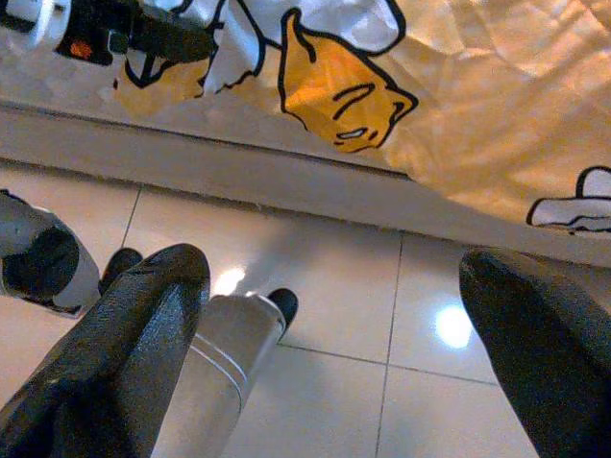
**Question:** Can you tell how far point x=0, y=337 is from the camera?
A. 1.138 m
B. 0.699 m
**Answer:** B

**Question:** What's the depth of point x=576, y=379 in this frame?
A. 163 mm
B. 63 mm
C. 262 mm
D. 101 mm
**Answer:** B

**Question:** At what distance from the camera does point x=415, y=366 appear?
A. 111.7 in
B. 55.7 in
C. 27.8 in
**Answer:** C

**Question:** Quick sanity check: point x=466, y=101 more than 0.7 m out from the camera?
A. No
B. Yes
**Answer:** A

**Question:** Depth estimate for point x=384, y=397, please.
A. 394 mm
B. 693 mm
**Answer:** B

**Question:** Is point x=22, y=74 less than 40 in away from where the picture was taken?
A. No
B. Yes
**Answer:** B

